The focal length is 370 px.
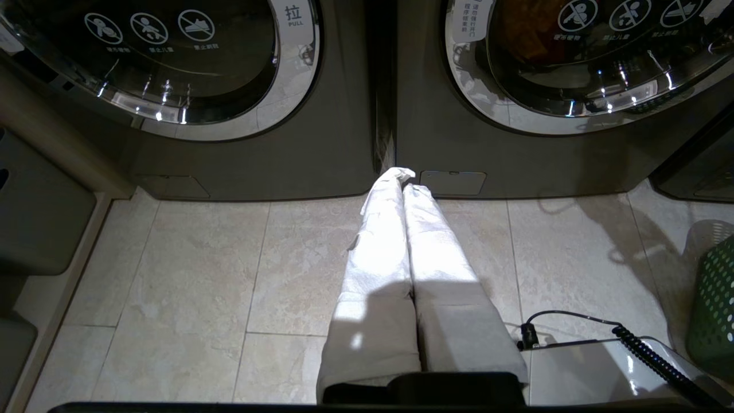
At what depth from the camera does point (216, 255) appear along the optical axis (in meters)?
1.04

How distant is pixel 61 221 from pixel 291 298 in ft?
2.07

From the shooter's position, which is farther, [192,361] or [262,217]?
[262,217]

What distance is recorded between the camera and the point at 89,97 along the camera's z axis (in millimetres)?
704

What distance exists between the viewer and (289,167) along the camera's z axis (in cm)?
94.8

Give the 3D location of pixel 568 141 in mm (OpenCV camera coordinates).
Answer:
(446, -153, 820)

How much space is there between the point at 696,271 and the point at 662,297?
0.390 ft

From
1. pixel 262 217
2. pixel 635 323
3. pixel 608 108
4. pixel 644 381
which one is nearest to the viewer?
pixel 644 381

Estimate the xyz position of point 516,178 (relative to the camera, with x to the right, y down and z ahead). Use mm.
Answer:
(384, -83, 956)

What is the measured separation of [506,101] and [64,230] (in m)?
1.12

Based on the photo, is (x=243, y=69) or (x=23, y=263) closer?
(x=243, y=69)

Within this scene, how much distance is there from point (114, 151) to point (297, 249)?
1.650 ft

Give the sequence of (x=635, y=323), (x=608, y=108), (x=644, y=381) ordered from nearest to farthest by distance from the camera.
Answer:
(x=644, y=381)
(x=608, y=108)
(x=635, y=323)

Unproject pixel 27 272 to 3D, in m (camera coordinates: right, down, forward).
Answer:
(-0.882, 0.161, 0.973)

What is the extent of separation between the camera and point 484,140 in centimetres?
82.7

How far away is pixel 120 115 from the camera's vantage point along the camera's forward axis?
74.5 centimetres

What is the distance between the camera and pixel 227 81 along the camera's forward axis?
71.0 centimetres

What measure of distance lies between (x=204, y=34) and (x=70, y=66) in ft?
0.88

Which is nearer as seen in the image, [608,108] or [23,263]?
[608,108]

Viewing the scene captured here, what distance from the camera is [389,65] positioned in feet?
2.53

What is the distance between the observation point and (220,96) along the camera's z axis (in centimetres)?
74.8

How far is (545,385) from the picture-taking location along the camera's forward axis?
2.039 feet

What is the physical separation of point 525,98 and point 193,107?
65.7cm
